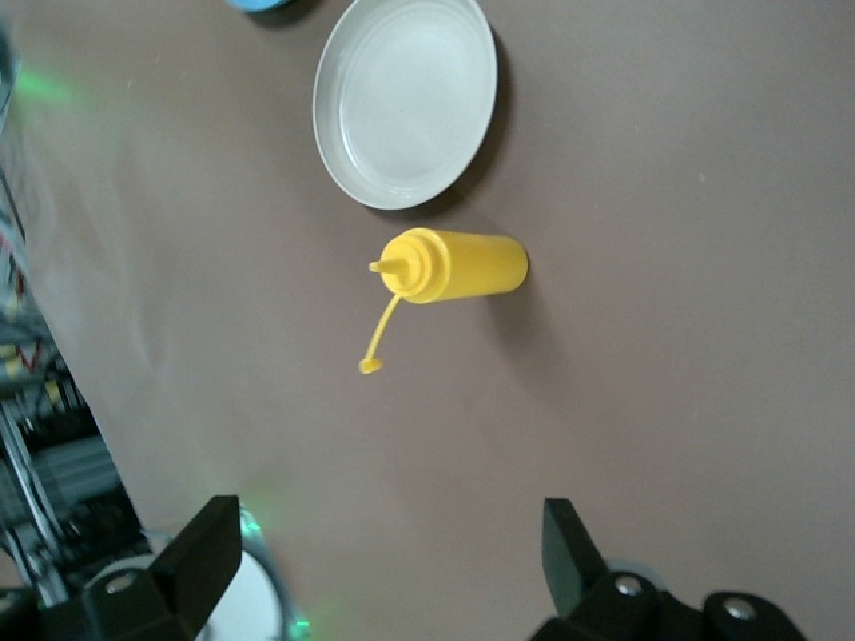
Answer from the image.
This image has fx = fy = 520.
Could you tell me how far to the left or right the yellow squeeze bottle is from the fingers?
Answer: 0.9 cm right
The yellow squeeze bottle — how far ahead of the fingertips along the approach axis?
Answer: 14.8 cm
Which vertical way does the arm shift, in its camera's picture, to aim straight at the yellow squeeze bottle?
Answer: Up
